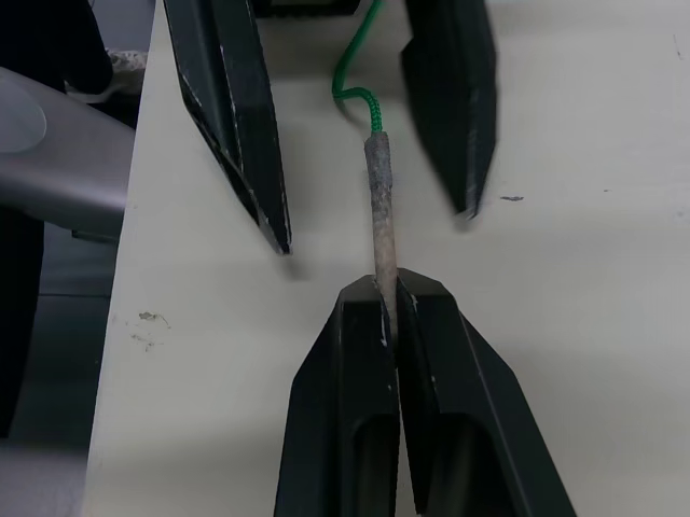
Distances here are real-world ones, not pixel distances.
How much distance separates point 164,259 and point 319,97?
0.206 ft

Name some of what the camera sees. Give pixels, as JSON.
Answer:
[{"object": "lace", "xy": [358, 95]}]

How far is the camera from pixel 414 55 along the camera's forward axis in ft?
0.378

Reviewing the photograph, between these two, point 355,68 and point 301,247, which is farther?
point 355,68

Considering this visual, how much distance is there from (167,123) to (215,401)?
0.254ft

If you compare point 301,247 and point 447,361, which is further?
point 301,247

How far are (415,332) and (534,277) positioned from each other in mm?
49

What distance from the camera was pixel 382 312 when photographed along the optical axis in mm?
74

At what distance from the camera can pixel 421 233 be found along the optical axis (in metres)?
0.108

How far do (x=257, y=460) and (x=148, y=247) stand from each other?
0.057m

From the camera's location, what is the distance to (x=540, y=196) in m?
0.114

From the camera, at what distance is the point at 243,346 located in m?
0.097

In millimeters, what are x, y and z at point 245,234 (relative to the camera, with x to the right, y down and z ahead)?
(-25, -5, 107)

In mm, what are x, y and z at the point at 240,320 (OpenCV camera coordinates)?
(-24, 15, 99)

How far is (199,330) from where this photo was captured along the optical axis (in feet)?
0.322

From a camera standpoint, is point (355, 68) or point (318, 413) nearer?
point (318, 413)

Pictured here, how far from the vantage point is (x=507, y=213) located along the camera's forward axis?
0.111 meters

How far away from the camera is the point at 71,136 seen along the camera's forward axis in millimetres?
265
